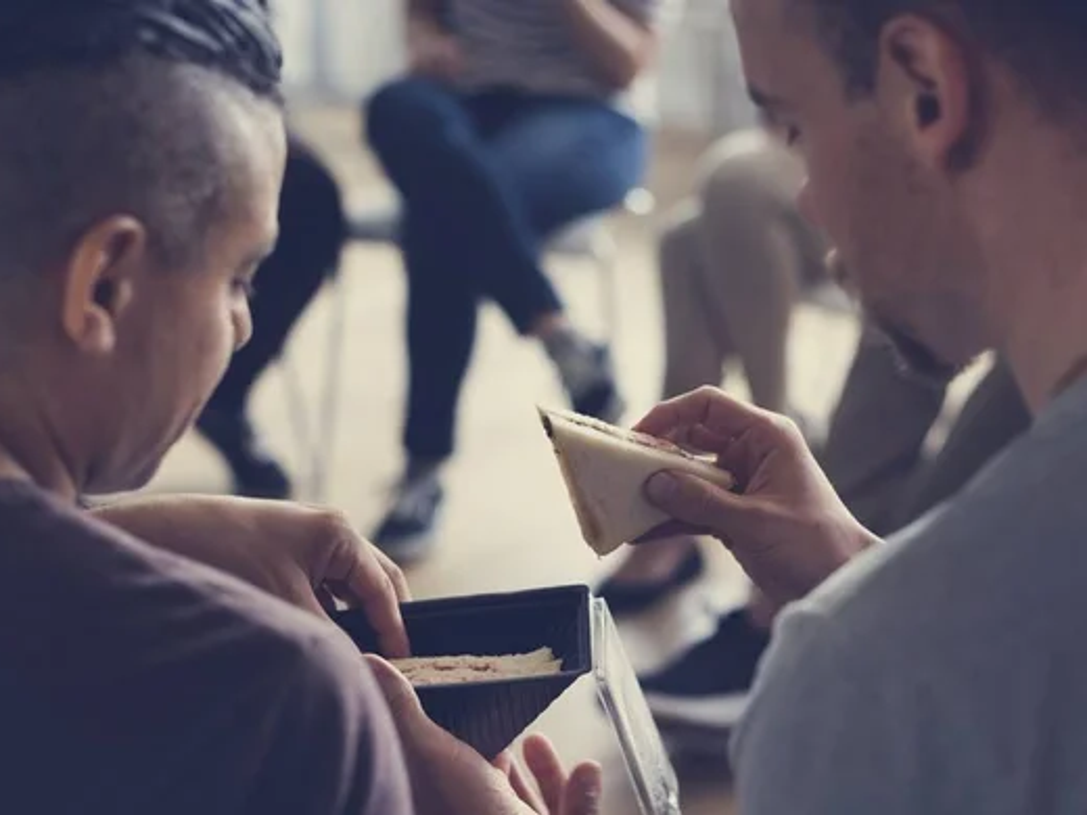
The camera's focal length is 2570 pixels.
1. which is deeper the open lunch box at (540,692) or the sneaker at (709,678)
The sneaker is the farther one.
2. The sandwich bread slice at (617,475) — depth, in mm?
I'd estimate 1498 mm.
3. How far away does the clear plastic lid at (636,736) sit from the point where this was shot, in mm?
1422 mm from the camera.
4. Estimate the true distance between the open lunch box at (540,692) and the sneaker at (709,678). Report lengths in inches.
About 42.7 in, straight-line.
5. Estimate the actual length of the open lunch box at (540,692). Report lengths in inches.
8.3 in.
